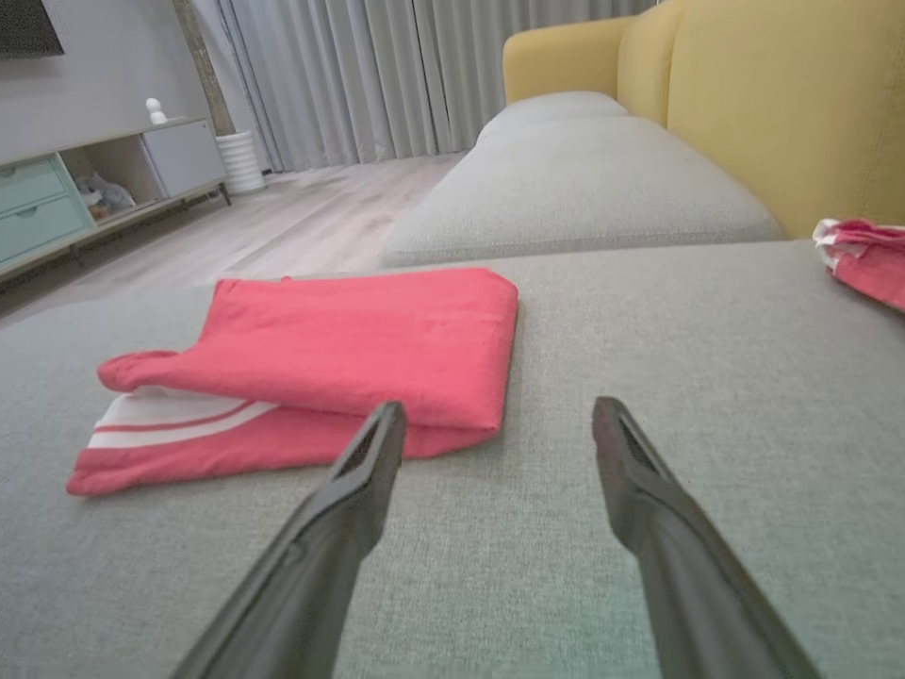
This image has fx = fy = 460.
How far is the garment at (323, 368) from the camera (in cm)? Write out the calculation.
Real span ≈ 20.5 cm
Opposite edges: (118, 392), (510, 347)
Span in pixels = √((510 − 118)² + (392 − 347)²) = 395 px
Distance from the camera = focal length × real span / span in pixels = 460 × 20.5 / 395 = 23.9 cm
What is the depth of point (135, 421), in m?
0.24
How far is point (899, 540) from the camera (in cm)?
16.0
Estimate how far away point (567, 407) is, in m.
0.23
